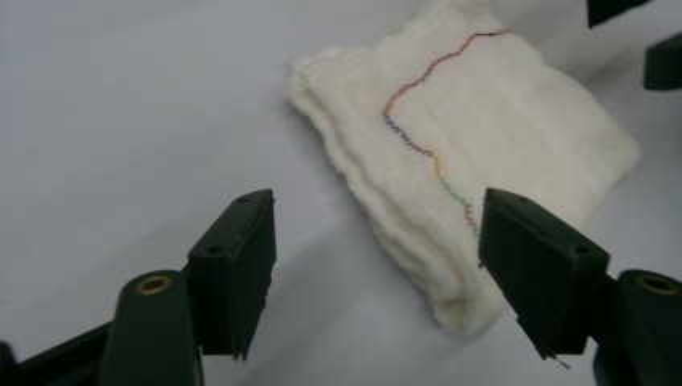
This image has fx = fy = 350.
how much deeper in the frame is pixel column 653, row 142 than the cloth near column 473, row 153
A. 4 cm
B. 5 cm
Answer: A. 4 cm
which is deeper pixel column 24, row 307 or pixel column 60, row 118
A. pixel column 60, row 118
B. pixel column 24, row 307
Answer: A. pixel column 60, row 118
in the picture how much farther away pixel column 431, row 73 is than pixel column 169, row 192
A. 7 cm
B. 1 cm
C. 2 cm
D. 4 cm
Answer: D. 4 cm
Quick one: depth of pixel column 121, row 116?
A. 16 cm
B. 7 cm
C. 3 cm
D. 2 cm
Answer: A. 16 cm
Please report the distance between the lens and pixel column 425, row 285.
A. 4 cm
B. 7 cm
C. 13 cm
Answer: C. 13 cm
